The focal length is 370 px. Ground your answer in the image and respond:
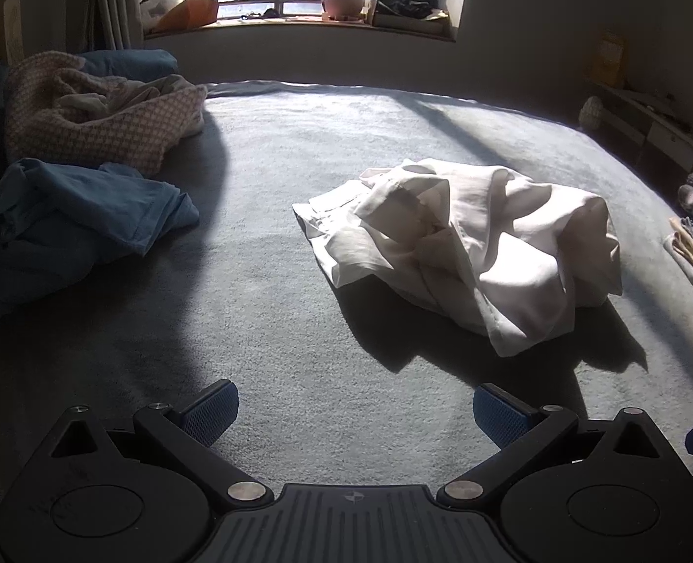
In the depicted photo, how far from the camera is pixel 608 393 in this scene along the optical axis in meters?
0.264

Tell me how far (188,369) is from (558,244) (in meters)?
0.355

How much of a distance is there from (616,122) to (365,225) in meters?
1.563

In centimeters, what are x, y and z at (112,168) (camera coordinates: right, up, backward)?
(-28.7, 14.2, -37.0)

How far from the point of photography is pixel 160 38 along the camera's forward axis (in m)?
1.166

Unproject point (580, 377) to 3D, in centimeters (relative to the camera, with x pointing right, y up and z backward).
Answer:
(21.2, -8.5, -27.6)

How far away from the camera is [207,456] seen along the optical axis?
71 millimetres

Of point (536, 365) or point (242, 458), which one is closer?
point (242, 458)

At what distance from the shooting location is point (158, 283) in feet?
1.047

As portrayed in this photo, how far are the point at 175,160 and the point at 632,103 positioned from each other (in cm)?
164.2

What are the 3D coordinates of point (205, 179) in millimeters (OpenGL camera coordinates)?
(-193, 142, -467)

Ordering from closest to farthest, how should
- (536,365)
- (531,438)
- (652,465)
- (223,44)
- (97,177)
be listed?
(652,465), (531,438), (536,365), (97,177), (223,44)

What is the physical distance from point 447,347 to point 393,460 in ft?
0.359

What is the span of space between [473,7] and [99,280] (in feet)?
5.347

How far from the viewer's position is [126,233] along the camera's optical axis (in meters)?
0.315

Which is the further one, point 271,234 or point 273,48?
point 273,48

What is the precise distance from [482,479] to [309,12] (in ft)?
7.453

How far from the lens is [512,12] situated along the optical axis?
1145mm

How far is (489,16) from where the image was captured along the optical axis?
117.8cm

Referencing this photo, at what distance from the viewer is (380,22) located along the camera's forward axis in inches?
52.39

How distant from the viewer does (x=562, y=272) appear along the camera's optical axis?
0.311 m

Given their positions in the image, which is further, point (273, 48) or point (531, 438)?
point (273, 48)

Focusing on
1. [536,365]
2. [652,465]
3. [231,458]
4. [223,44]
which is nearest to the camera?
[652,465]
